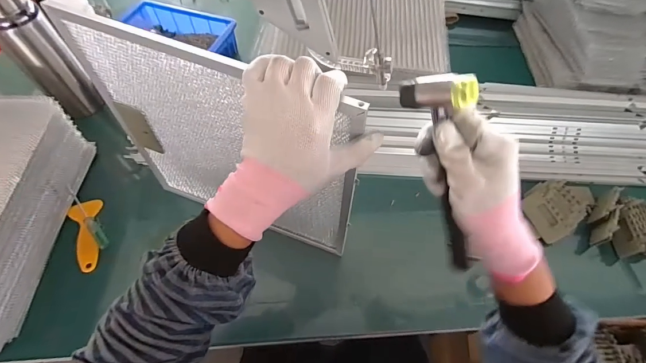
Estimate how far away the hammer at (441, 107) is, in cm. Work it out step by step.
Edges: (454, 73), (454, 268)
Physical span across the line of sight ≈ 19.5 cm
Span in the image = 268 - 73 = 195 px
Focal length ≈ 320 px
Depth = focal length * physical span / span in the image = 320 * 19.5 / 195 = 32.0 cm
